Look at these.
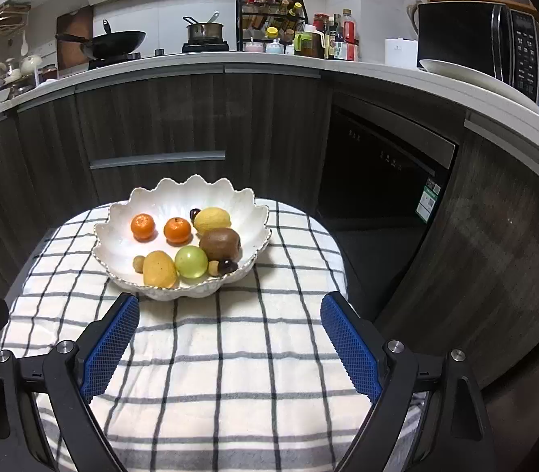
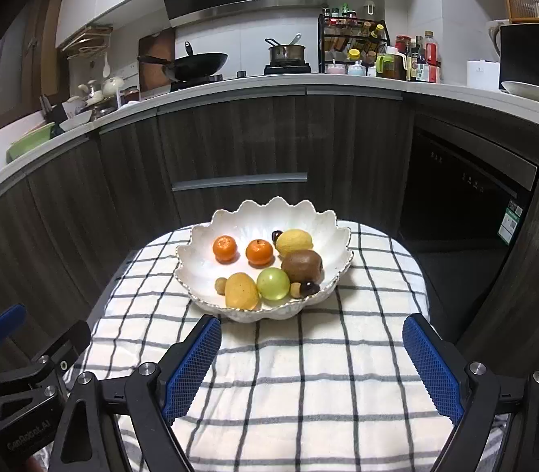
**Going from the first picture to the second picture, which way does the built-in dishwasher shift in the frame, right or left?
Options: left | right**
right

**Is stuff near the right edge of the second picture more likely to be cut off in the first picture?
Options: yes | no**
no

